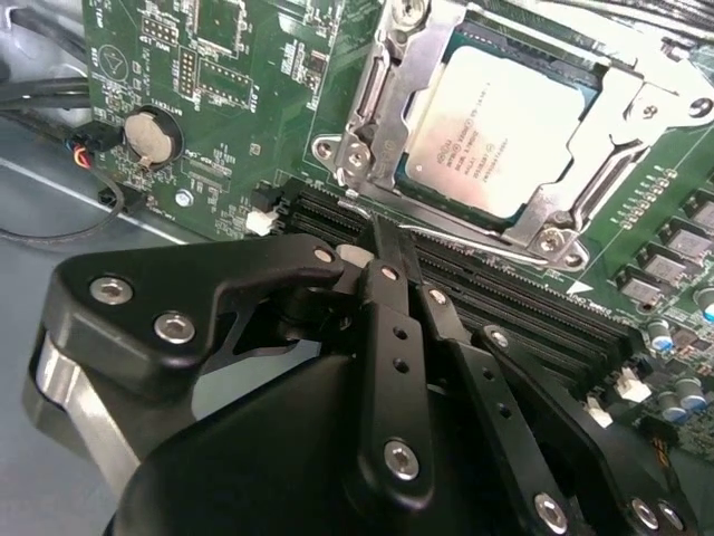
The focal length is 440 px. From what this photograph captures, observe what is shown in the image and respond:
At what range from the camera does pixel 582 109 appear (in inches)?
4.74

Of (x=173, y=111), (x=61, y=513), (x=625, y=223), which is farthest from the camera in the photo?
(x=173, y=111)

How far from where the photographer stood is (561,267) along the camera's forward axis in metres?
0.16

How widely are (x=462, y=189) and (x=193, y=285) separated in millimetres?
93

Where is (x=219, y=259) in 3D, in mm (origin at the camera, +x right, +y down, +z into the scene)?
(-28, -1, 91)

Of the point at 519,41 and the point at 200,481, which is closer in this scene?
the point at 200,481

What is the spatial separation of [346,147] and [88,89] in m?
0.12

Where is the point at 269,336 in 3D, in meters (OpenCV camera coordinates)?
(-0.022, 0.018, 0.111)

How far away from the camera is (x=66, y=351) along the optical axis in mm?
68

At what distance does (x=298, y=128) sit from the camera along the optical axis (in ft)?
0.51

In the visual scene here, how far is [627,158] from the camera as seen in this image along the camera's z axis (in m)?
0.12

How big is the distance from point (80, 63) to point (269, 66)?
0.10 meters

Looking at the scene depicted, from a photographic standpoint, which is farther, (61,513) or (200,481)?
(61,513)

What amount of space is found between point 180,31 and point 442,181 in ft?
0.33

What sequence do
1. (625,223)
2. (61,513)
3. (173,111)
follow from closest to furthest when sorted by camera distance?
(61,513) → (625,223) → (173,111)

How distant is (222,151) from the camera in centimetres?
17.0

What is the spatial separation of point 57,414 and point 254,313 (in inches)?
1.74

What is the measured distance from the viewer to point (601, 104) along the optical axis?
11.9 centimetres

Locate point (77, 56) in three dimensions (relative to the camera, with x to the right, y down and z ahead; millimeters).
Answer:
(-113, -85, 178)

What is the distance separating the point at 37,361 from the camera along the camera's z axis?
0.241 ft

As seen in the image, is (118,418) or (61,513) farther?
(61,513)

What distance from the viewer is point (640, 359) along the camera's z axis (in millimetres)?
153
